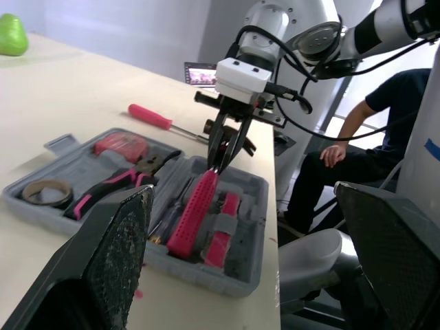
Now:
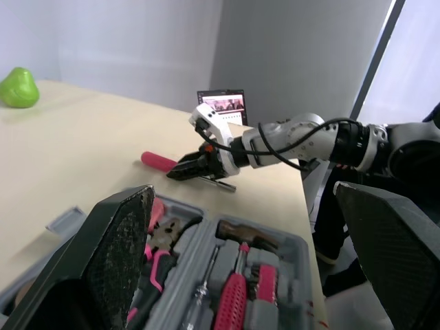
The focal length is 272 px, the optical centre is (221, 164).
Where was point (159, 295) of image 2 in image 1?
hidden
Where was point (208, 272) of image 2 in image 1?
[183, 194]
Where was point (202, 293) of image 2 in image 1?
[176, 206]
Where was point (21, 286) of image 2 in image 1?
[25, 184]
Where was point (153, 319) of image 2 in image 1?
hidden
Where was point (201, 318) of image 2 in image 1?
[174, 221]
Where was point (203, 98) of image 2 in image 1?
[190, 70]
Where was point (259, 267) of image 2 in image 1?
[226, 194]
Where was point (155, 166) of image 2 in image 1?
[141, 117]
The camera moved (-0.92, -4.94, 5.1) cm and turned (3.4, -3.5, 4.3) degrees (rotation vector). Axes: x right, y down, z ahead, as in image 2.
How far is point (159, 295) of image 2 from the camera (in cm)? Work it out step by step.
Match in image 1: hidden, so can't triangulate
Depth by eye ≈ 22.3 cm
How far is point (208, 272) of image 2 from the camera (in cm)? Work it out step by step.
Match in image 1: (183, 194)
Lens distortion: small
With the camera's turn undone = (183, 194) rotated by (-3.4, 3.5, -4.3) degrees = (203, 212)
Parallax in y = 212 - 272 = -60 px
Pixels from centre = 212 - 164 = 48 px
Depth = (focal length · move down - pixels from centre · move ahead) / parallax = (272 · (-4.94) - 48 · 5.1) / (-60) = (-1343.68 - 244.8) / (-60) = -1588.48 / (-60) = 26.5 cm
